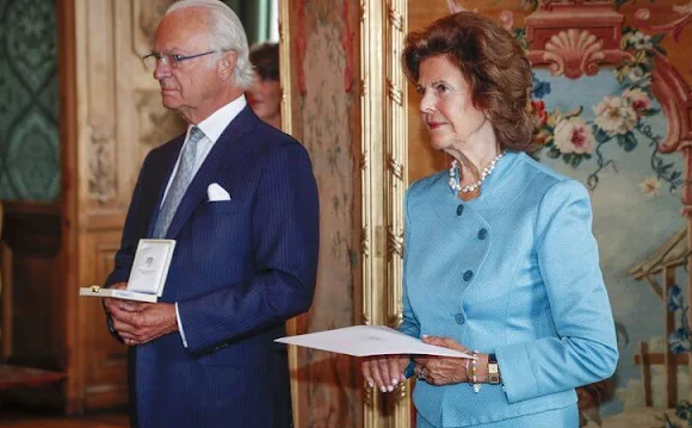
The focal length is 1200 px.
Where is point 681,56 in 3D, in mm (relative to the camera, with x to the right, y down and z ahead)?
(963, -451, 3429)

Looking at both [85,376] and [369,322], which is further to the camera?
[85,376]

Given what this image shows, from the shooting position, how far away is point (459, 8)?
3469 mm

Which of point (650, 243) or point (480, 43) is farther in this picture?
point (650, 243)

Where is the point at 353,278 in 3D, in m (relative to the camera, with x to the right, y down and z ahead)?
(0.02, 0.21, 3.82)

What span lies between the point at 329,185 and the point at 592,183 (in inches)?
34.5

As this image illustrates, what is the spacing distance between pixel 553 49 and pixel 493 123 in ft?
3.95

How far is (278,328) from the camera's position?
2.88 m

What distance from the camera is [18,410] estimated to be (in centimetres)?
686

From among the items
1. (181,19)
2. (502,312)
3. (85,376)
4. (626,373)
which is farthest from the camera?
(85,376)

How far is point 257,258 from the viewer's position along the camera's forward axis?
2759 mm

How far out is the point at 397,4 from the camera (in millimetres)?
3544

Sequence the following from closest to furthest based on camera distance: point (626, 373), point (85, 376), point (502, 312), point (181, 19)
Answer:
point (502, 312), point (181, 19), point (626, 373), point (85, 376)

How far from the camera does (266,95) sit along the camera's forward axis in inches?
197

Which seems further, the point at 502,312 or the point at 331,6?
the point at 331,6

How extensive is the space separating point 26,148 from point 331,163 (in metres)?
3.88

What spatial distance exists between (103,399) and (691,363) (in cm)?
403

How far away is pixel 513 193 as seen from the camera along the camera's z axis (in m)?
2.29

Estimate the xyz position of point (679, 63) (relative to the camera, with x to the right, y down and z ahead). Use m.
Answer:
(0.96, -0.43, 3.43)

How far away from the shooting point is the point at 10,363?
23.8 feet

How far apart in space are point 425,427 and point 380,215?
140cm

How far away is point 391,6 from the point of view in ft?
11.7

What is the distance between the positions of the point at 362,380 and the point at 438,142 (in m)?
1.63
